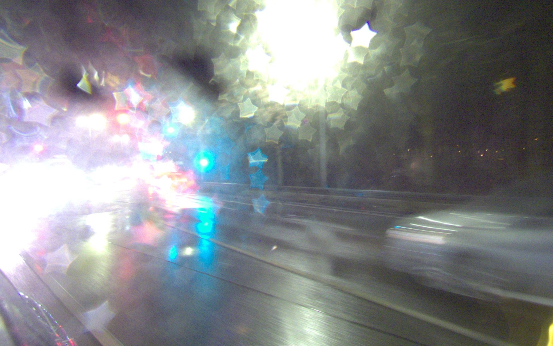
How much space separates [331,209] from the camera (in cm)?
1242

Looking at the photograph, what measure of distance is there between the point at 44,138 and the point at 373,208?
40381mm

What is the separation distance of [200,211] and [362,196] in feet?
22.3

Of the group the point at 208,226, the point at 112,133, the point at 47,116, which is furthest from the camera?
the point at 47,116

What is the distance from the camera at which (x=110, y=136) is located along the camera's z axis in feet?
41.3

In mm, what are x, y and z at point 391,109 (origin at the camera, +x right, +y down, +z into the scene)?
(8280, -4199, 19996)

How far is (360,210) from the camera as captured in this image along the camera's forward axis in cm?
1136

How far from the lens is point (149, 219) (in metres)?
9.97

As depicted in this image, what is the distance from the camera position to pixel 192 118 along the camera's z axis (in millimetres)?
28338

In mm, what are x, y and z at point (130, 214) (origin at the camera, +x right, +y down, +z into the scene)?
(-5600, 1621, 11306)

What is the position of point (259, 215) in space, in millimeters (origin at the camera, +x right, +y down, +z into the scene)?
(-475, 1568, 10749)

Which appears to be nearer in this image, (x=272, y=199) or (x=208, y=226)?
(x=272, y=199)

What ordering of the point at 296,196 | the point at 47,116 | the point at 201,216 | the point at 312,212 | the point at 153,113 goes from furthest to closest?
the point at 47,116 → the point at 153,113 → the point at 296,196 → the point at 312,212 → the point at 201,216

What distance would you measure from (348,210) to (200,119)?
1872cm

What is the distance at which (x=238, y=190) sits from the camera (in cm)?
2021

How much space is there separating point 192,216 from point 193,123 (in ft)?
56.7

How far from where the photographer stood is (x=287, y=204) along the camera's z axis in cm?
1481

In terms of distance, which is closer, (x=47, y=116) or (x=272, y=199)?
(x=272, y=199)

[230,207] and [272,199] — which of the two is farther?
[272,199]

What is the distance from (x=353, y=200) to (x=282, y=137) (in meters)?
9.05

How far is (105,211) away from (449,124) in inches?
856

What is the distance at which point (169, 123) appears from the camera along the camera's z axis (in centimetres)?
2531

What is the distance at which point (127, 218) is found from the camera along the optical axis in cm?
1017
